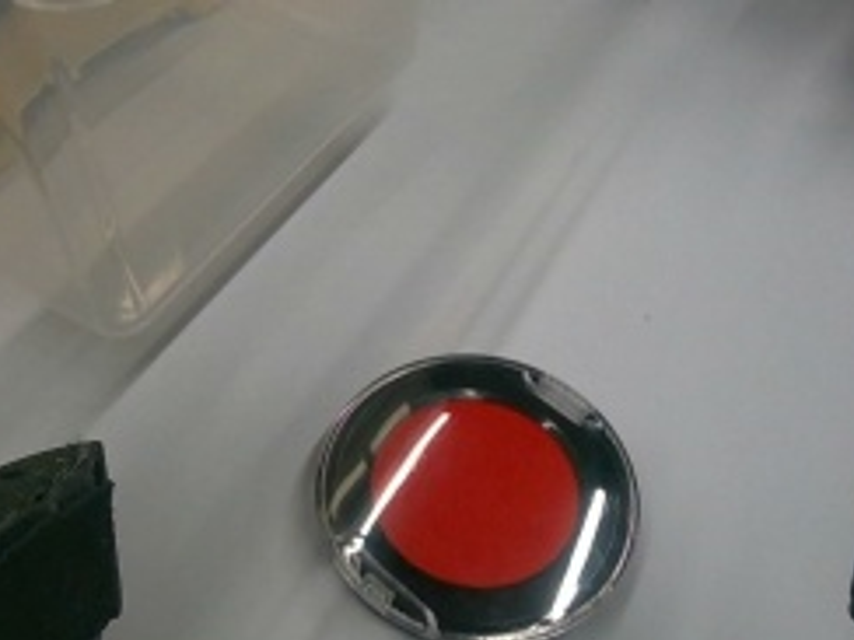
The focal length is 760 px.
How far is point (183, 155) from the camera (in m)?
0.209
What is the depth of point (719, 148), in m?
0.228
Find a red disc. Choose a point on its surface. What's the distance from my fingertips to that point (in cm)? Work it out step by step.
Where the fingertips would meet: pixel (481, 470), depth ~ 11.4 cm
Red disc: pixel (474, 498), depth ~ 14.8 cm
Forward = object depth - fingertip depth = 14.8 - 11.4 = 3.4 cm
Right of the fingertips ~ 0.2 cm
Down from the fingertips ~ 0.8 cm
Total distance = sqrt(forward**2 + right**2 + down**2) = sqrt(3.4**2 + 0.2**2 + 0.8**2) = 3.5 cm
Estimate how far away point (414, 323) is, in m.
0.182
